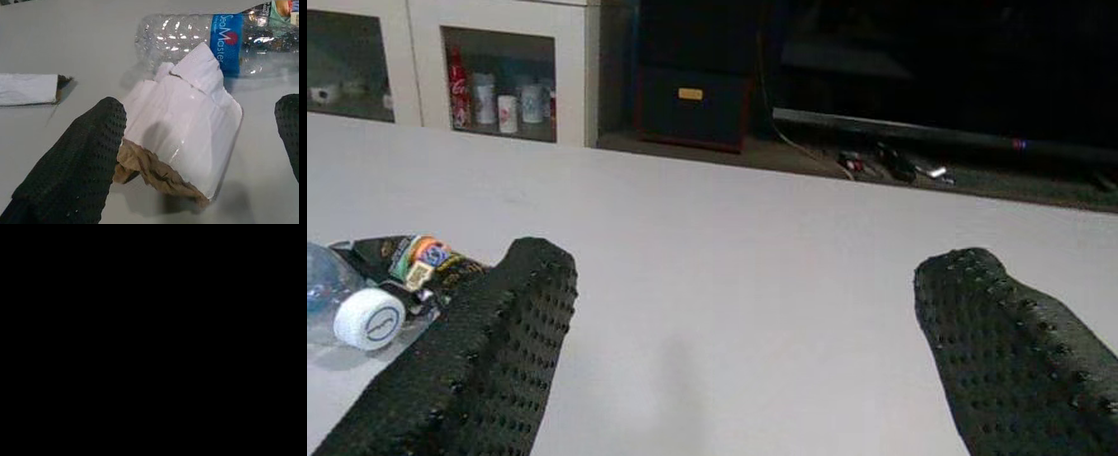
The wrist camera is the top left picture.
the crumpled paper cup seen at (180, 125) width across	8.4cm
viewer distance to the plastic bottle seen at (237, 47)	17.7cm
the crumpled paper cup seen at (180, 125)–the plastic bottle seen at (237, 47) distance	7.9cm
